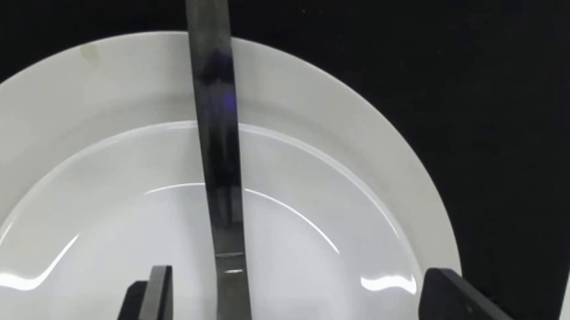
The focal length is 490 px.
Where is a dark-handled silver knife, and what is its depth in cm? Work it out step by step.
Pixel: (222, 153)
Edges: (206, 184), (241, 181)
Apparent size = sqrt((241 - 206)^2 + (184 - 181)^2) = 35 px
True size ≈ 1.4 cm
Depth = focal length * true size / apparent size = 490 * 1.4 / 35 = 19.6 cm
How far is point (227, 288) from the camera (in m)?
0.206
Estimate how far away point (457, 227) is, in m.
0.227
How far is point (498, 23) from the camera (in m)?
0.205
